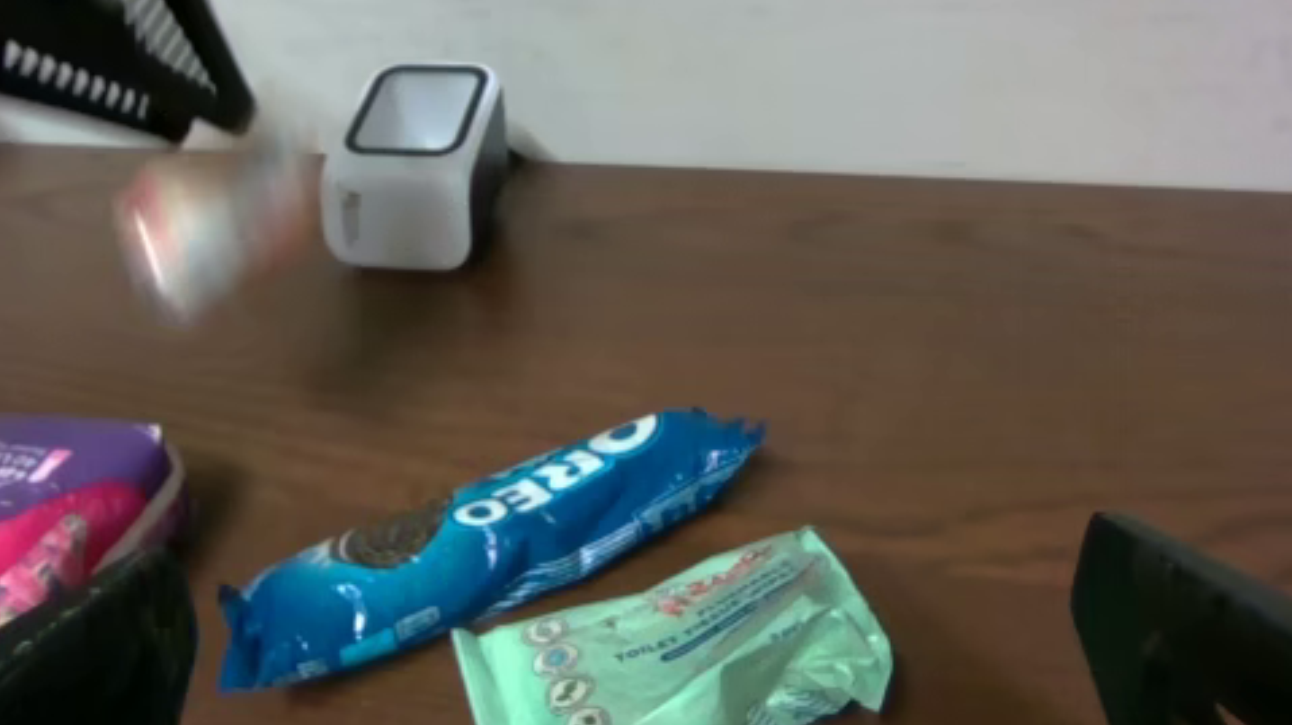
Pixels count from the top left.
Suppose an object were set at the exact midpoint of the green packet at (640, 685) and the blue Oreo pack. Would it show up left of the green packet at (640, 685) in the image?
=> yes
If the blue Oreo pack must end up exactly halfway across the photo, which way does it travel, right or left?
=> right
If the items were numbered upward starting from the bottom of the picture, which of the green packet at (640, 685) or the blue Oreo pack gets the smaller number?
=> the green packet
